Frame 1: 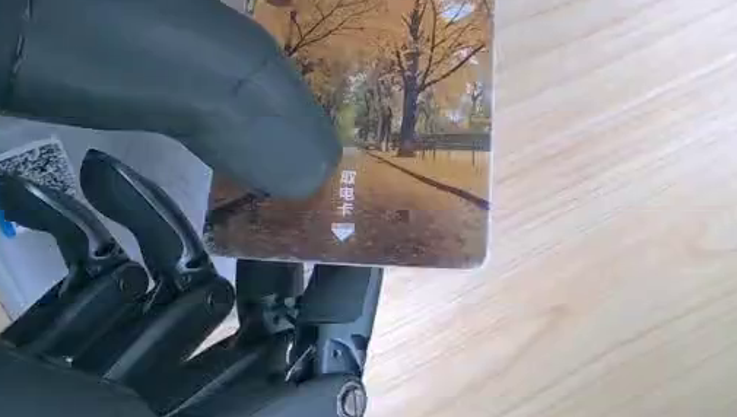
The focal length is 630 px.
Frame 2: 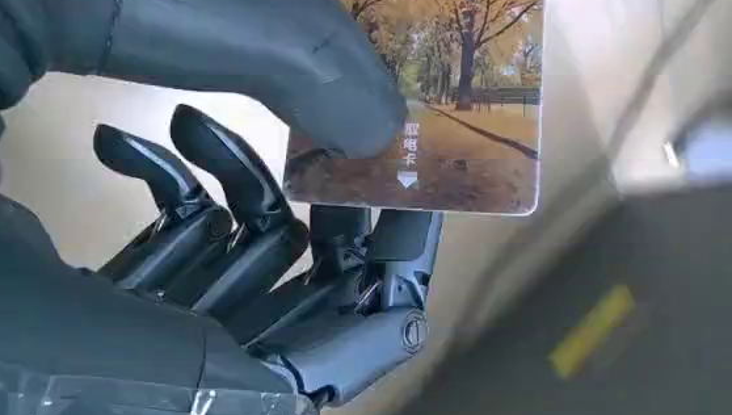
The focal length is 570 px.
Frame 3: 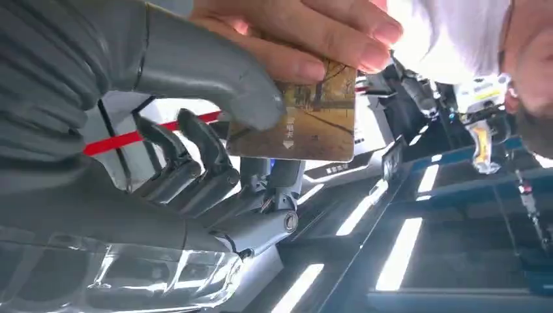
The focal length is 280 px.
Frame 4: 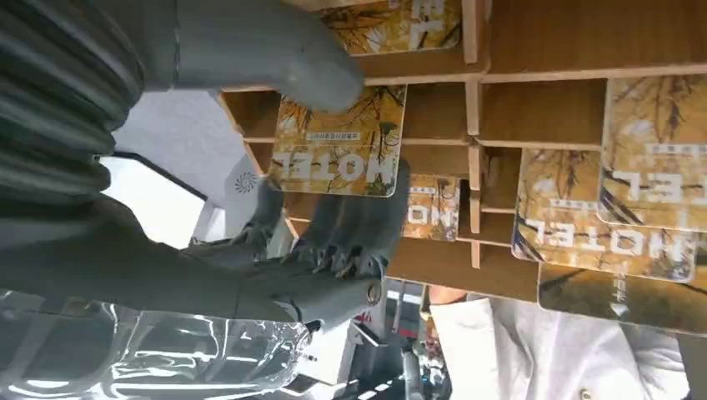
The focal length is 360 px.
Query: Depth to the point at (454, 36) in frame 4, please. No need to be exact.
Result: roughly 11 cm
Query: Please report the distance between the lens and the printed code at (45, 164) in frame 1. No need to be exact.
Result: roughly 17 cm
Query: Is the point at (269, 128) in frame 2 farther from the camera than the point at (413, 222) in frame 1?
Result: yes
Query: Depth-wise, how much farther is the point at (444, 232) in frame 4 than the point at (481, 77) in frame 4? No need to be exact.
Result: roughly 5 cm
